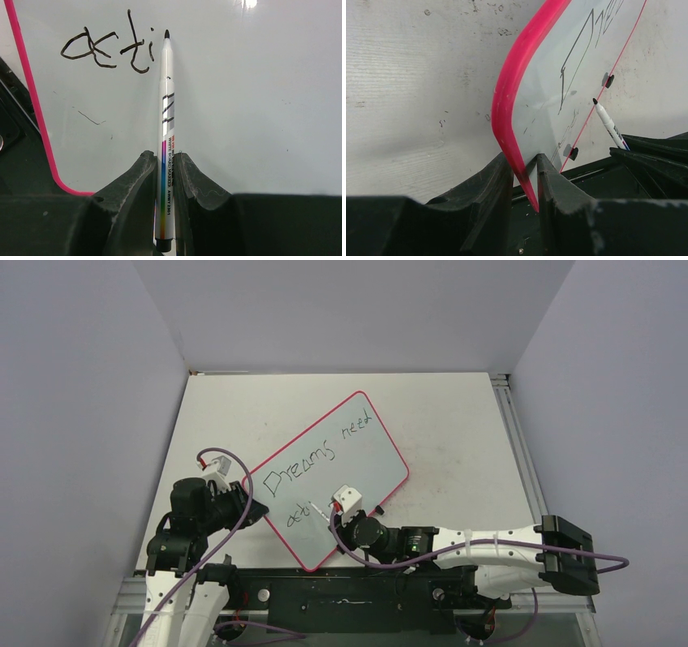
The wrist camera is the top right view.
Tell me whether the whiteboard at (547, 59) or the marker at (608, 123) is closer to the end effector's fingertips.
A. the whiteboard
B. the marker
A
